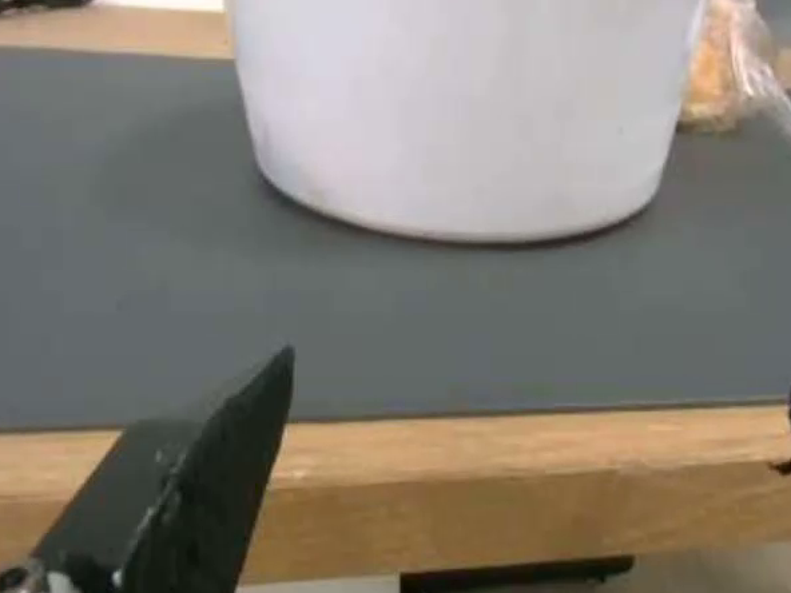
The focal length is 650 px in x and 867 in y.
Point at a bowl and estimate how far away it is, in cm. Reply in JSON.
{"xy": [452, 68], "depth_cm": 20.2}
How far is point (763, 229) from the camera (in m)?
0.278
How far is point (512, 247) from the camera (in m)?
0.240
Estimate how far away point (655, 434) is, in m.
0.165
